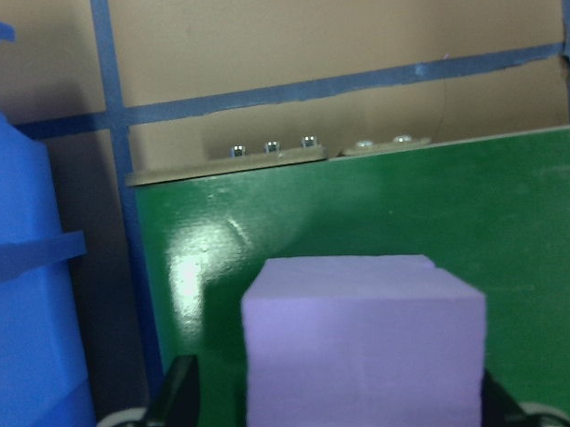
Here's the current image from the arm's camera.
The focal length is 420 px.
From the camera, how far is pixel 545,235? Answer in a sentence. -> The camera is separated from pixel 545,235 by 6.4 in.
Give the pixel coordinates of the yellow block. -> I can't see the yellow block here.
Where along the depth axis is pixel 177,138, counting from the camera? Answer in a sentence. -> The depth of pixel 177,138 is 9.4 in.
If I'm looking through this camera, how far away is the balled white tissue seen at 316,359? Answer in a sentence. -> No balled white tissue in view, so I can't say.
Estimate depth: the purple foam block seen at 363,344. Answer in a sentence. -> The distance from the camera to the purple foam block seen at 363,344 comes out to 4.8 in.
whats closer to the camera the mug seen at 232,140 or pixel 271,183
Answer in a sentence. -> I can't answer that: there isn't a mug in the photo.
